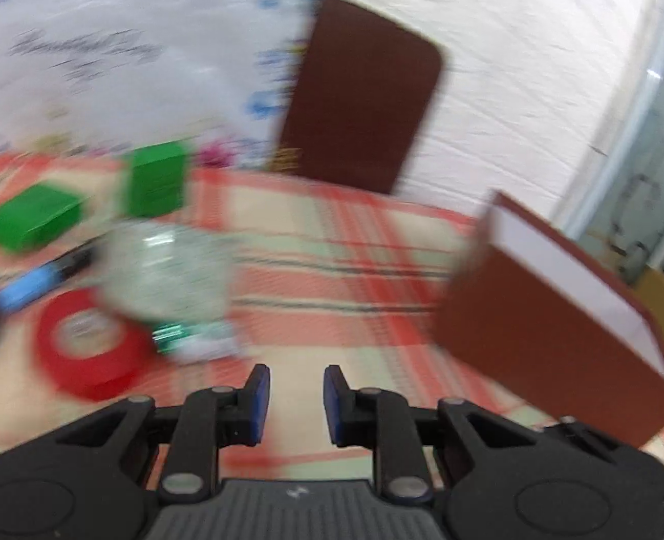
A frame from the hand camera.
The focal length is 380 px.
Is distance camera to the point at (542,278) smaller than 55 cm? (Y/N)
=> Y
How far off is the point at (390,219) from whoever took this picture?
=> Somewhere near 45.4 cm.
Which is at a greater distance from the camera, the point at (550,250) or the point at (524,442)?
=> The point at (550,250), it's more distant.
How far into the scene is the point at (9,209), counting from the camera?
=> Looks like 20.5 cm.
